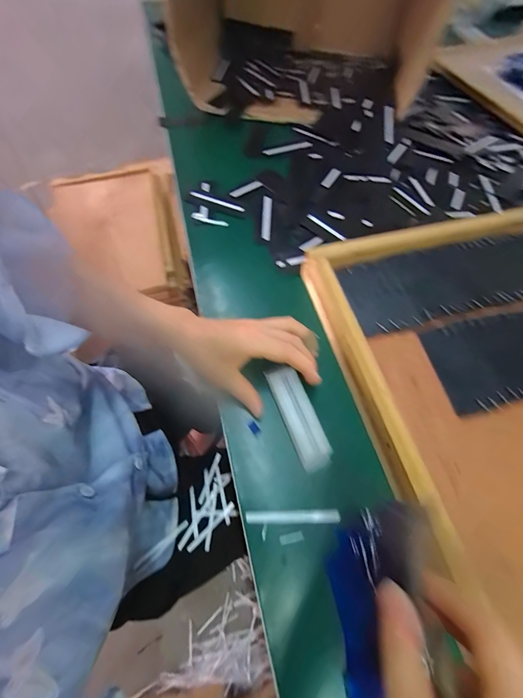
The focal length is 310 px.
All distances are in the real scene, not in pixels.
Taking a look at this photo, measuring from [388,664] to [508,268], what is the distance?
1.271 ft

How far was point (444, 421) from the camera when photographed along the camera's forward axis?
11.00 inches

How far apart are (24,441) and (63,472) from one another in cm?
6.3

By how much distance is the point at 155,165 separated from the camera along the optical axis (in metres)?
1.053

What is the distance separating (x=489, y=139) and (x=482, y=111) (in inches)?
4.06

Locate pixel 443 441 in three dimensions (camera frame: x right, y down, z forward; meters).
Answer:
(0.161, 0.081, 0.271)

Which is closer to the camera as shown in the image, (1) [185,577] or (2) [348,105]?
(1) [185,577]

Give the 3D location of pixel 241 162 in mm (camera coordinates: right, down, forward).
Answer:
(-31, -294, 483)

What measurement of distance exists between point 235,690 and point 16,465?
2.982ft

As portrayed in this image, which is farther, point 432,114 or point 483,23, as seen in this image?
point 483,23

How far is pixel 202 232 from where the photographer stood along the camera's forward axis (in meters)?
0.469

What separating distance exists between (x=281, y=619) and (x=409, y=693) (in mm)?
128

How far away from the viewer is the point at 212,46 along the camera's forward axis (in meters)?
0.662

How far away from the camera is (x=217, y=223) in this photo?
1.384 feet

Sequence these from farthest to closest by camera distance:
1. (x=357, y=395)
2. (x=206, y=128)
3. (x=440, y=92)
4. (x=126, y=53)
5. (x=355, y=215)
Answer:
(x=126, y=53)
(x=440, y=92)
(x=206, y=128)
(x=355, y=215)
(x=357, y=395)

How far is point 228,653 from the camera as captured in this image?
76.8cm

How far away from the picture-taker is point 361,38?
0.707 meters

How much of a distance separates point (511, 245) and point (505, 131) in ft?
1.127

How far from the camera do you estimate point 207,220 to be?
42.5cm

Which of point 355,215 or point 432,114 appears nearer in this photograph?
point 355,215

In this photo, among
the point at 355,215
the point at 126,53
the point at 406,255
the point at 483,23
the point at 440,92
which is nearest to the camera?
the point at 406,255

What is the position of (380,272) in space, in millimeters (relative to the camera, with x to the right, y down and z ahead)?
(137, -88, 352)

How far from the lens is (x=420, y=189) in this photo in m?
0.470
